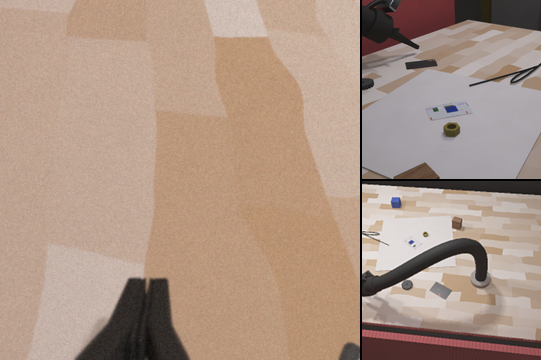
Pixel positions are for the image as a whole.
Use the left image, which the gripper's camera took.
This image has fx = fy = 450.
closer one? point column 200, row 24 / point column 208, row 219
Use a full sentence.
Comparing how far point column 200, row 24 and point column 208, row 219 are from the camera, the nearer is point column 208, row 219.
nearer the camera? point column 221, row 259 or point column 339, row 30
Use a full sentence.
Checking point column 221, row 259 against point column 339, row 30, the one with less depth is point column 221, row 259.
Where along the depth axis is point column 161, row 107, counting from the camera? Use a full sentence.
Point column 161, row 107 lies at roughly 235 mm from the camera.
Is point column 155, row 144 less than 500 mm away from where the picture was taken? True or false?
True
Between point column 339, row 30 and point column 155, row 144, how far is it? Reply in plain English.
Straight-line distance, point column 155, row 144 to point column 339, row 30: 194 mm.
